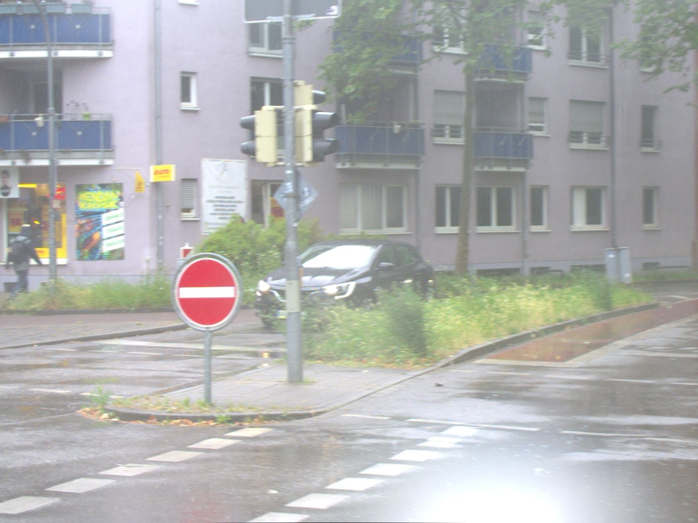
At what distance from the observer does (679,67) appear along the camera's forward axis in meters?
52.6

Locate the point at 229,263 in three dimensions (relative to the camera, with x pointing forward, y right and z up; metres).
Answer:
(12.95, -1.04, -0.01)

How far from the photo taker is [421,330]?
1796 centimetres

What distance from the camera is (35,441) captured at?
41.7 ft

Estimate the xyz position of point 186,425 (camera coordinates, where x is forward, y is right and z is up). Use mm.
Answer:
(12621, -1379, -1375)

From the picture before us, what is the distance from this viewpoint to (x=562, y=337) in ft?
73.4

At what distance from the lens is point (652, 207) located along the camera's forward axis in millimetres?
51540

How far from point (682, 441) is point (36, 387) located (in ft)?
17.6

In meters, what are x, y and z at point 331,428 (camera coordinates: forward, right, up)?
(12.83, -0.15, -1.42)

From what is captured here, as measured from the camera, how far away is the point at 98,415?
1298 cm

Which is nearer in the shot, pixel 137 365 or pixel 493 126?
pixel 137 365

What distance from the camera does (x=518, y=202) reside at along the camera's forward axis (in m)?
47.9

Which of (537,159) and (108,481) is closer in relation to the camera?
(108,481)

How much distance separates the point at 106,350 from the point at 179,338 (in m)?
0.63

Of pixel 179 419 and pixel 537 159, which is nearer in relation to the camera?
pixel 179 419

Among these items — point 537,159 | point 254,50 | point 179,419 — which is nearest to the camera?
point 179,419

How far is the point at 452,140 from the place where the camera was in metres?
45.0

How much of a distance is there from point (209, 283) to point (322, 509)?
216 centimetres

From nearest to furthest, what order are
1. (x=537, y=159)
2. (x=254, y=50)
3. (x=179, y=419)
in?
(x=179, y=419) < (x=254, y=50) < (x=537, y=159)

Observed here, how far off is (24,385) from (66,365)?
15.4 inches

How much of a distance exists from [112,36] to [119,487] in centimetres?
2689

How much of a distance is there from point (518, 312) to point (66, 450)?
10.7 meters

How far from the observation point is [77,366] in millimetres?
12797
